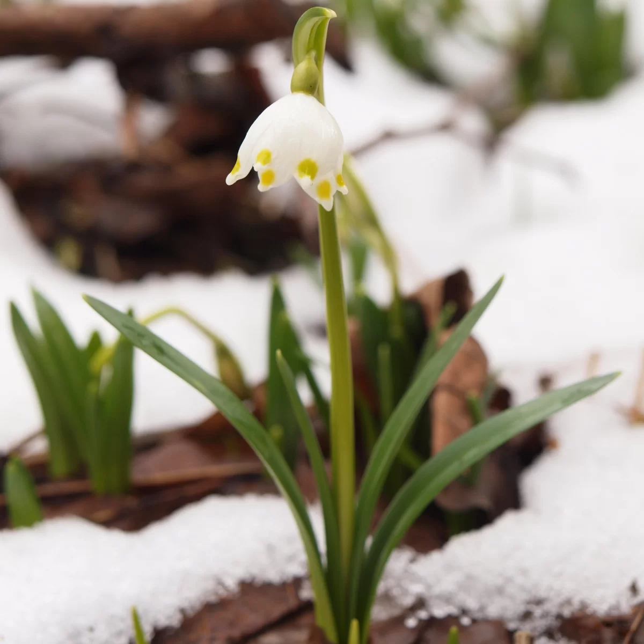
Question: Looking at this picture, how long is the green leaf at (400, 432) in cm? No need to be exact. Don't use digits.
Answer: Ten centimetres

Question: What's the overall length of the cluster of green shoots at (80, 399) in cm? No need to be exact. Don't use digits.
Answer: Seven centimetres

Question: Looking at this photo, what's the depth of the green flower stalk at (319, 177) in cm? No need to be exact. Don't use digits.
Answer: Twenty-four centimetres

